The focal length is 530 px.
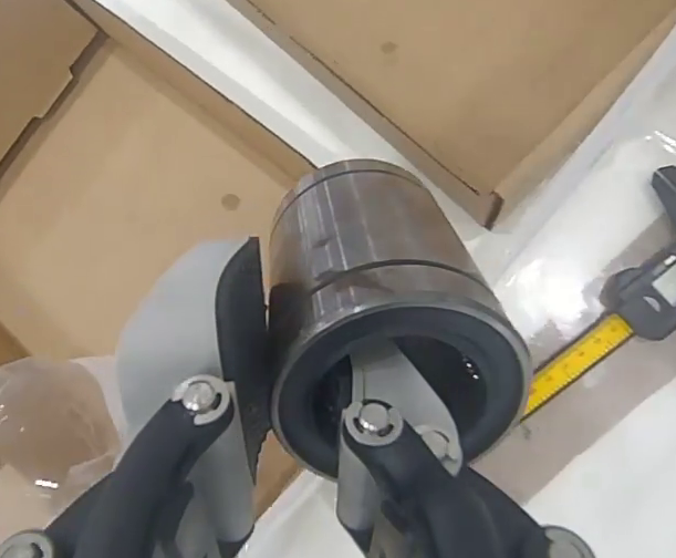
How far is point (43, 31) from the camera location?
1.042ft

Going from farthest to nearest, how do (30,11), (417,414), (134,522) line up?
(30,11)
(417,414)
(134,522)

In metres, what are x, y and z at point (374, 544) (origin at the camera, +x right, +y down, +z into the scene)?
(0.006, 0.046, 0.093)

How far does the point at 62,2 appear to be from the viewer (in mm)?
312

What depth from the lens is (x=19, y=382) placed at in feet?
0.536

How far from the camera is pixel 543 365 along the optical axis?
10.92 inches

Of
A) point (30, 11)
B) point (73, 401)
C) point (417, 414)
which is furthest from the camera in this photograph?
point (30, 11)

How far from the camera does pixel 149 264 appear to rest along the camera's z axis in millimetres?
324

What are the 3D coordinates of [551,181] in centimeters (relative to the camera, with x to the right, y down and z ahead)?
(7.8, -3.6, 20.0)

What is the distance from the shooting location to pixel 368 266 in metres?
0.114

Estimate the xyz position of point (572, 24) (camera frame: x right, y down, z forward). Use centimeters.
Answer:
(12.9, -13.9, 29.8)

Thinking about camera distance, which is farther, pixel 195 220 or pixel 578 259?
pixel 195 220

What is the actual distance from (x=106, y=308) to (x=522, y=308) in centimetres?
24.7

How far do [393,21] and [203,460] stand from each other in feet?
0.975

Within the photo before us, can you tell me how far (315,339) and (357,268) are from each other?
1.8cm

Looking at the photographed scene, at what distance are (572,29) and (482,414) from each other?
261 mm

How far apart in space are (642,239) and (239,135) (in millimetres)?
227

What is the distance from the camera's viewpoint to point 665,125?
0.286 m

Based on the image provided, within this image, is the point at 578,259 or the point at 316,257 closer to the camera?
the point at 316,257

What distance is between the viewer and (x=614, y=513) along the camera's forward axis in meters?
0.271

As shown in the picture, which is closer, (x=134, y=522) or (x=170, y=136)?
(x=134, y=522)

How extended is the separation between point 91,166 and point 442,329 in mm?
307

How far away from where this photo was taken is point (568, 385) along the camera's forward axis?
0.892ft
